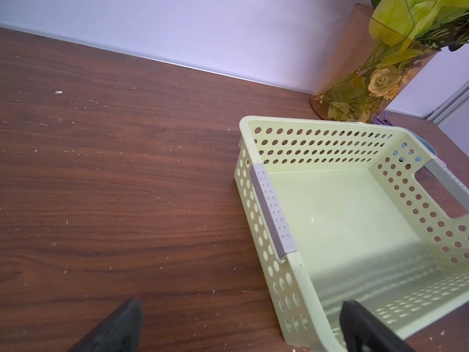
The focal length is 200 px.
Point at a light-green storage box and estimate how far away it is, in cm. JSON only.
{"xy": [355, 236], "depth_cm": 27.6}
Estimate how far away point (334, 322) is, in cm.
20.2
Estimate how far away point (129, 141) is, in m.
0.268
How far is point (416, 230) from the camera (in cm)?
31.6
